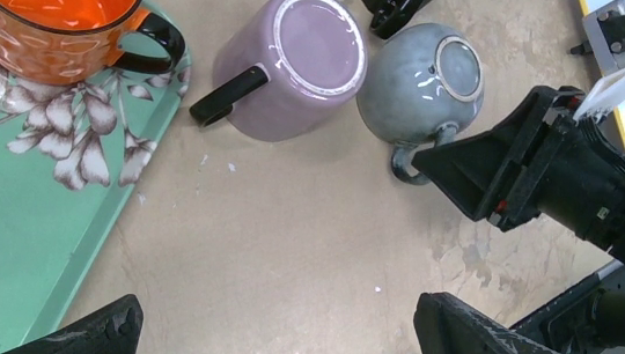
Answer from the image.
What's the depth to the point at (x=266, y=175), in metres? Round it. 0.39 metres
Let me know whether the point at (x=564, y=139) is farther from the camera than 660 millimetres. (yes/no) No
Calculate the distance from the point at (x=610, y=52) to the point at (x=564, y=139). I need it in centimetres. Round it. 6 centimetres
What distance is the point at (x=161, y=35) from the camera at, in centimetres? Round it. 29 centimetres
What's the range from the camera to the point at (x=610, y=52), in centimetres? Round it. 30 centimetres
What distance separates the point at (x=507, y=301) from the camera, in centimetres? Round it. 51 centimetres
